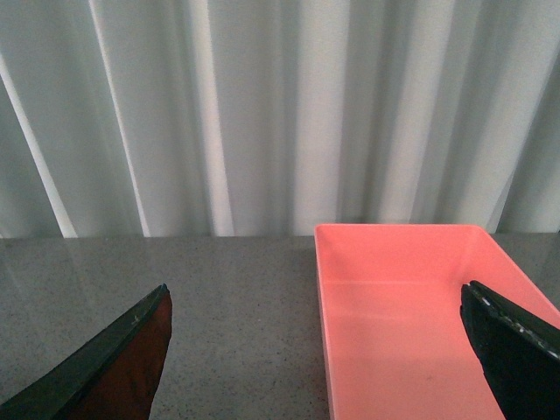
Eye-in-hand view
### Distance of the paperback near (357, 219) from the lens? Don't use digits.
Paperback not visible.

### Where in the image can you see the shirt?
Not in this picture.

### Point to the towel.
Not visible.

